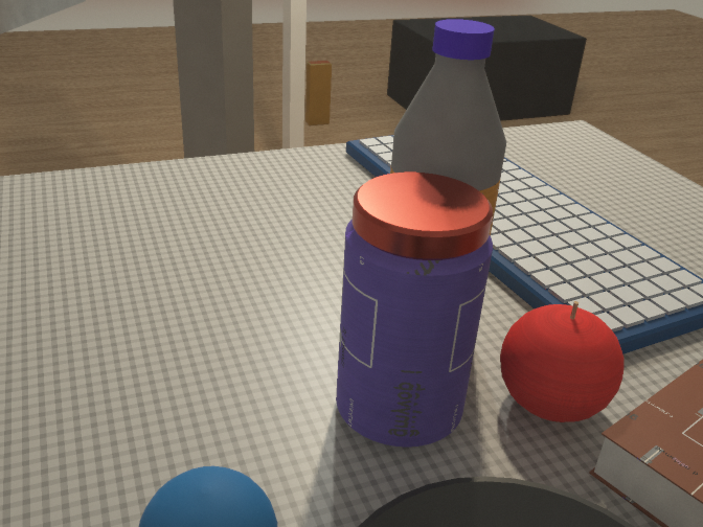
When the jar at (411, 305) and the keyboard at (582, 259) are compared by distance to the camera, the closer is the jar.
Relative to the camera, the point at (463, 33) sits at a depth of 35.3 cm.
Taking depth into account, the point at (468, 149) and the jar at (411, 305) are 9.6 cm apart.
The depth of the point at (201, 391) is 40.9 cm.
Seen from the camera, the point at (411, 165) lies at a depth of 38.2 cm.
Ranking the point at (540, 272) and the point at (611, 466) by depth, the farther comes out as the point at (540, 272).
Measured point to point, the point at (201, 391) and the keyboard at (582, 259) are 29.3 cm apart.
